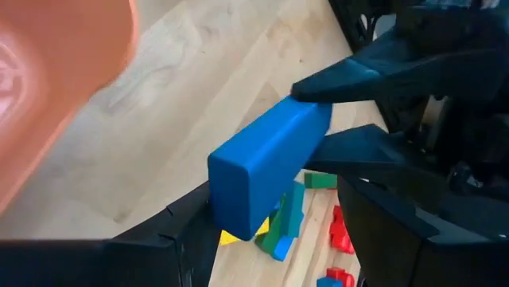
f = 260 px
The orange bin near (67, 38) is where the blue block near (257, 163) has to end up. Which way does it move, left or right?
left
If the robot picked up the orange bin near (67, 38), which way would it have to carry it in the image to reach the blue block near (257, 163), down or up?
down
If the orange bin near (67, 38) were pushed to the blue block near (257, 163), would it move closer to the viewer or farther from the viewer?
closer
